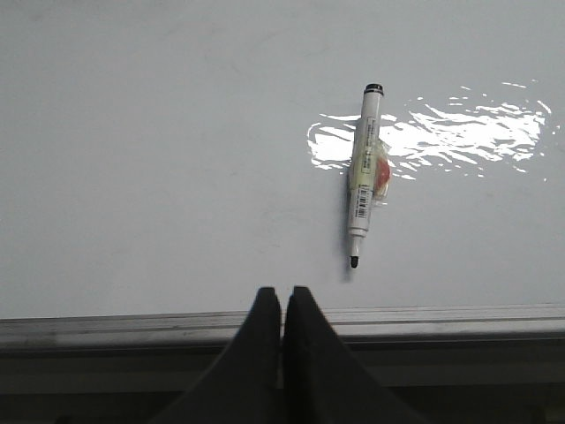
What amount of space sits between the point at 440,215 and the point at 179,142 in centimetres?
20.6

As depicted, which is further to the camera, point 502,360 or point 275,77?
point 275,77

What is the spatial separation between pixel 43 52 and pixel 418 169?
329mm

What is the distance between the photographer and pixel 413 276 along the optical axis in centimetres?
30.3

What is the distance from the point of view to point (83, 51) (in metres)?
0.378

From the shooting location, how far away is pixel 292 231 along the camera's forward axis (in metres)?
0.315

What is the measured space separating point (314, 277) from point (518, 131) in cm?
19.9

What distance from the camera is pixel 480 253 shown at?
0.309 m

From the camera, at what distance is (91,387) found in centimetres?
29.9

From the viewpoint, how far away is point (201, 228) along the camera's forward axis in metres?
0.317

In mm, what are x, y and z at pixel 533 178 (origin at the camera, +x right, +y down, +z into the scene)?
(188, -12, 330)

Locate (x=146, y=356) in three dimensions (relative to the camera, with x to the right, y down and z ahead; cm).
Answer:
(-8.9, 10.5, 28.4)

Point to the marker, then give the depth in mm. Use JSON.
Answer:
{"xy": [364, 177], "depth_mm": 304}

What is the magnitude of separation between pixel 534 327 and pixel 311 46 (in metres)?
0.272

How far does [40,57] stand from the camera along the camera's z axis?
37.6cm

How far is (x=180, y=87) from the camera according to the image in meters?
0.363

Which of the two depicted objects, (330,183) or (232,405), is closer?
(232,405)
